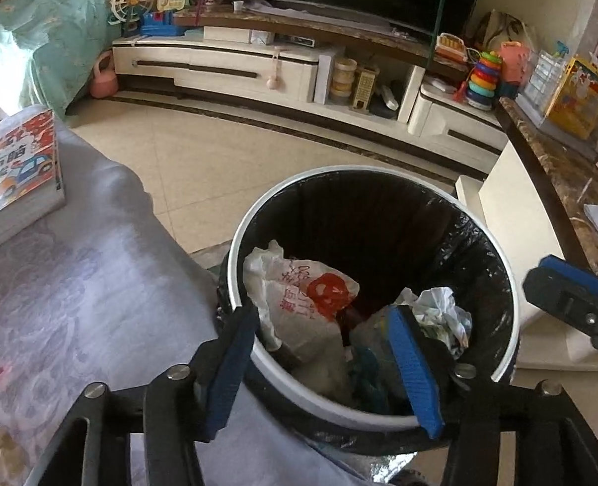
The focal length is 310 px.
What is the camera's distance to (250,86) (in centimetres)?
110.7

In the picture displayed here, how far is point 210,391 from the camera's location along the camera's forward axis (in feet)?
0.244

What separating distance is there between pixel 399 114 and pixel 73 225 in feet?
3.723

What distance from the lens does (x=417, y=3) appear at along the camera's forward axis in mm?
809

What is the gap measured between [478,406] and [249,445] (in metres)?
0.133

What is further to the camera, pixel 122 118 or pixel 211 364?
pixel 122 118

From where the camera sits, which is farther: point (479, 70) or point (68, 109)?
point (68, 109)

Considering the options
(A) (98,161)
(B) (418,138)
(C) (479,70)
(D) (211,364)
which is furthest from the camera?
(B) (418,138)

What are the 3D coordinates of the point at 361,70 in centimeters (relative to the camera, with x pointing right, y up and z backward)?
(22.0, 62.7, -101.1)

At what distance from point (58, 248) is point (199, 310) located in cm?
13.8

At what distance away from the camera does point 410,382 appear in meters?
0.094

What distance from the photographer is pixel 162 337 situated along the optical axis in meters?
0.176

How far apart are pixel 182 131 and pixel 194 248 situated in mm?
587

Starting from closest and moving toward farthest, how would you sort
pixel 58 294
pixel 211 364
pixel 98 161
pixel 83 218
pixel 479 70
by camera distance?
pixel 211 364
pixel 58 294
pixel 83 218
pixel 98 161
pixel 479 70

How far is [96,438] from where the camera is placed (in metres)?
0.053

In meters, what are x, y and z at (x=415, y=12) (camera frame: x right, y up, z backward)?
(0.403, 0.822, -0.839)

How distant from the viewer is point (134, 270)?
20.5 centimetres

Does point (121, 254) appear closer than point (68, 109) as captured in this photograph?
Yes

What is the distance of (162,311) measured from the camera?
7.45 inches

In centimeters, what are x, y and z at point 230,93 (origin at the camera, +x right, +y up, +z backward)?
(-28.6, 60.4, -115.7)

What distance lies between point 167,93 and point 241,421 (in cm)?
147.1

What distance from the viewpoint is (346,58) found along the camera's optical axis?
1018mm

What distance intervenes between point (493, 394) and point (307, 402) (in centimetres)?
11.0
